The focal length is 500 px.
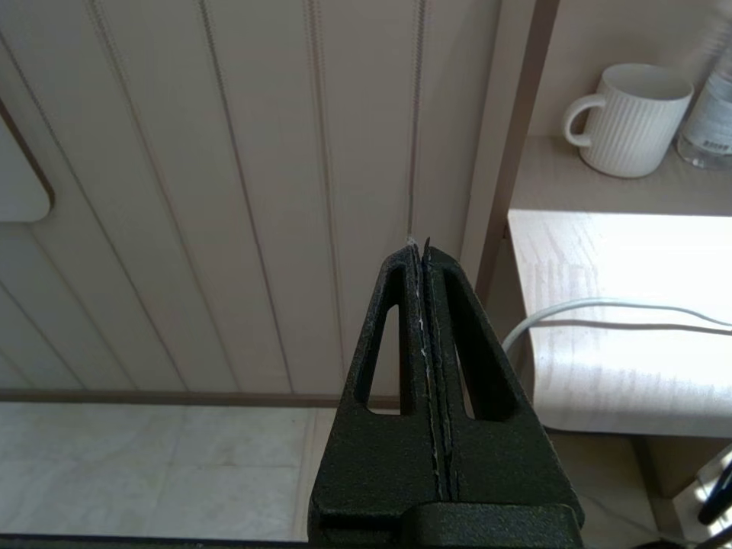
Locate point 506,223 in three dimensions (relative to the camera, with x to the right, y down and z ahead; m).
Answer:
(0.137, -0.050, 0.485)

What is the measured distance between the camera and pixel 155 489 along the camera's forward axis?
38.46 inches

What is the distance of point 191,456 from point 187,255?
473 millimetres

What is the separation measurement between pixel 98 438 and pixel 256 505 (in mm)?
379

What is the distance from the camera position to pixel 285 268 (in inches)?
31.56

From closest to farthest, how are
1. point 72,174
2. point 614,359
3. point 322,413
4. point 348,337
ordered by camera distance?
1. point 614,359
2. point 72,174
3. point 348,337
4. point 322,413

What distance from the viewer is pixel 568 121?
1.729ft

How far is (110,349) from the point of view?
0.971 metres

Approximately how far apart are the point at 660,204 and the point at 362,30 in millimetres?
362

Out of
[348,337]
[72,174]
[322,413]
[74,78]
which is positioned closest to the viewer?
[74,78]

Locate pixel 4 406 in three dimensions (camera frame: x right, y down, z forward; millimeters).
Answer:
(-803, 294, 1110)

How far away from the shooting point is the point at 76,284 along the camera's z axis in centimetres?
83.2

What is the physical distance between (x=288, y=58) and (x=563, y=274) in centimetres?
37.6

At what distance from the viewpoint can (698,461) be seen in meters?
0.863

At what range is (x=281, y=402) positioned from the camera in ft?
3.587

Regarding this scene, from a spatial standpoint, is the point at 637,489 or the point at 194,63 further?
the point at 637,489

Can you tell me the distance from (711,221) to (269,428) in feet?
2.899

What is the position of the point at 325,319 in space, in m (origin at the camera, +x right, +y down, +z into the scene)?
(-0.074, 0.078, 0.896)

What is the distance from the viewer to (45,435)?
1.064 m

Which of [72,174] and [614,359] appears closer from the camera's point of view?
[614,359]

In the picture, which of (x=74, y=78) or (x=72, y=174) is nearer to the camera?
(x=74, y=78)

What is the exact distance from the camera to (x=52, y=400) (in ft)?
3.644

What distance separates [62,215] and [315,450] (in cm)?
64.4
